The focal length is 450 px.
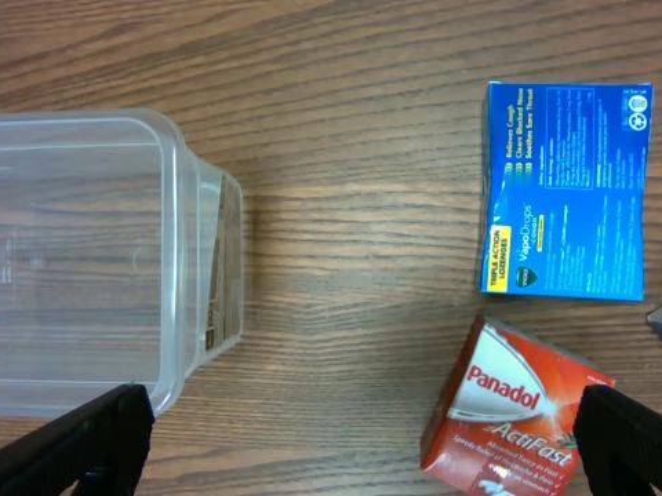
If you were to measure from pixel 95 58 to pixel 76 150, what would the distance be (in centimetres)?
10.6

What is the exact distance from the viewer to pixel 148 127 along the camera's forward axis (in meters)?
0.194

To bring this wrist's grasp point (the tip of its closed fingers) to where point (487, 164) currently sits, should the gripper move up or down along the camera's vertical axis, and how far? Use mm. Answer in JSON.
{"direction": "up", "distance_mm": 79}

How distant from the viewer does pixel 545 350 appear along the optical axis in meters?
0.222

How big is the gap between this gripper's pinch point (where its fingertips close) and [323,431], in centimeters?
19.8

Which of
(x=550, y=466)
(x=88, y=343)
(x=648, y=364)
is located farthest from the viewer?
(x=88, y=343)

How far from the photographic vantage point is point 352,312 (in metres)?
0.274

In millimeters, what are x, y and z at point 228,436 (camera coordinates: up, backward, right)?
(-120, -289, -65)

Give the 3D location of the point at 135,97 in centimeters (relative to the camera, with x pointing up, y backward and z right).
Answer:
(10.2, -30.8, -13.1)

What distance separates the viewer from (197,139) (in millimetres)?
298

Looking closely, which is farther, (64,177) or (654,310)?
(64,177)

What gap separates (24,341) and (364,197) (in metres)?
0.257

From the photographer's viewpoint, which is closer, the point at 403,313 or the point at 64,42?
the point at 403,313

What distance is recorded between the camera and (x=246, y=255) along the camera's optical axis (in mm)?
289

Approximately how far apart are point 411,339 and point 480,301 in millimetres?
47

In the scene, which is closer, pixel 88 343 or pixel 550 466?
pixel 550 466

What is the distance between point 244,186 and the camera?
0.290m

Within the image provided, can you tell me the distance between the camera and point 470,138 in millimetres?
261

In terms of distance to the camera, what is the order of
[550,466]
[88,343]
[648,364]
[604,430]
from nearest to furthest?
[604,430]
[550,466]
[648,364]
[88,343]

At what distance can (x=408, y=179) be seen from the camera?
0.881 feet

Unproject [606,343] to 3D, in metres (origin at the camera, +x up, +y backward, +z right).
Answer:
(-0.054, -0.244, 0.156)

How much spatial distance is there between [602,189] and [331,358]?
0.178 m

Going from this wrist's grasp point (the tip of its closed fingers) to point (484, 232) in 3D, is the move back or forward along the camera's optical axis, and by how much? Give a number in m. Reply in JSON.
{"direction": "forward", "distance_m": 0.139}

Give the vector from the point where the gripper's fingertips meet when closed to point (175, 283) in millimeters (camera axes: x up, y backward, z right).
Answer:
(20, -97, -70)

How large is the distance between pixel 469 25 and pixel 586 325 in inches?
7.48

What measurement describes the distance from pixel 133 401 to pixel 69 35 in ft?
1.059

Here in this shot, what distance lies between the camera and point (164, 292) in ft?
0.635
